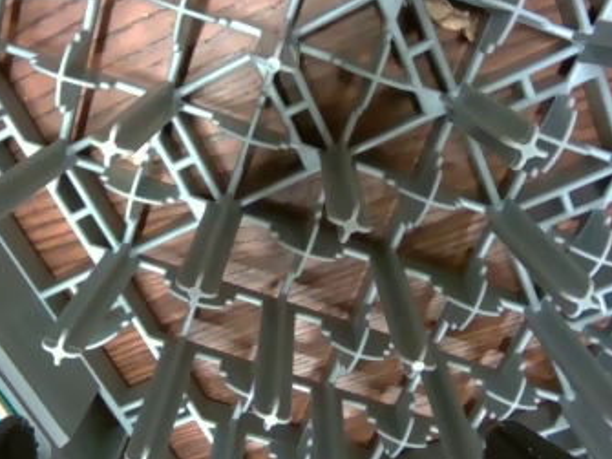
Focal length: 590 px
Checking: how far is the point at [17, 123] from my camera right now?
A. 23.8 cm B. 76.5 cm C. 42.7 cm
A
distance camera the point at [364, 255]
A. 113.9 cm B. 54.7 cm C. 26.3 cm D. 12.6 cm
C
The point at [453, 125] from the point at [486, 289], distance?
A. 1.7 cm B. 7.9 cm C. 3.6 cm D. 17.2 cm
B
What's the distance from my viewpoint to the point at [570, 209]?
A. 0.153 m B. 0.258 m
B
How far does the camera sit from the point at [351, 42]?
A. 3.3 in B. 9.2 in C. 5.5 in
B
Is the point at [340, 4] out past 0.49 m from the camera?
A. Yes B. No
B
